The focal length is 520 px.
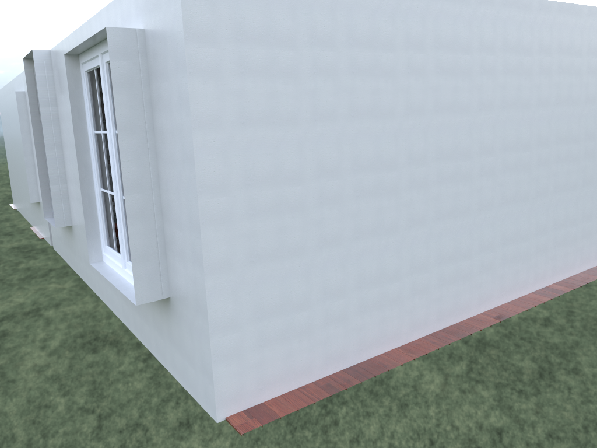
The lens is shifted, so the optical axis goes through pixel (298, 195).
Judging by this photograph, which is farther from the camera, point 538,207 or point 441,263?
point 538,207

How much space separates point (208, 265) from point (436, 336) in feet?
7.65

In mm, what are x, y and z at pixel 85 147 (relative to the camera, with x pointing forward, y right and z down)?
(4915, -2029, -450)

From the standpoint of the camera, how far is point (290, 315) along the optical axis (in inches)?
148

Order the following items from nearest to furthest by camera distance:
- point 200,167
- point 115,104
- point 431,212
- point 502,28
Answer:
point 200,167
point 115,104
point 431,212
point 502,28

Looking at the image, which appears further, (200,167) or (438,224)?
(438,224)

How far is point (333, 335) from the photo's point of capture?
3998 mm

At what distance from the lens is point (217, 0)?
3.19 metres

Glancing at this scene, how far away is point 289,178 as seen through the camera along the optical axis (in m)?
3.62

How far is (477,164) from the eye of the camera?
4.79m

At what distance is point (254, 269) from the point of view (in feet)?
11.6

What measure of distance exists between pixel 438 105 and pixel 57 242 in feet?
21.6

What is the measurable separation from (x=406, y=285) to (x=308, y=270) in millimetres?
1068

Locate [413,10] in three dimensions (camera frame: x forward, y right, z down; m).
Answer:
(4.14, 0.92, -1.48)

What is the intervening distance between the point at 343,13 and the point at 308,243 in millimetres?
1692

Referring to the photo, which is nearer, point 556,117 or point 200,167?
point 200,167

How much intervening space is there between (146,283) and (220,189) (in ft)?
3.49

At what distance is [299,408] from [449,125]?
2.63 m

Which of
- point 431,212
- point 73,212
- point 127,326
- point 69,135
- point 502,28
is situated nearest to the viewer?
point 431,212

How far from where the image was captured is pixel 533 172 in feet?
17.4

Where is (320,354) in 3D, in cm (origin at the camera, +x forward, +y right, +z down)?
(395, 17, 122)

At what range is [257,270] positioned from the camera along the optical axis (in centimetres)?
355

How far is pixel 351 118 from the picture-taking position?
12.7 ft
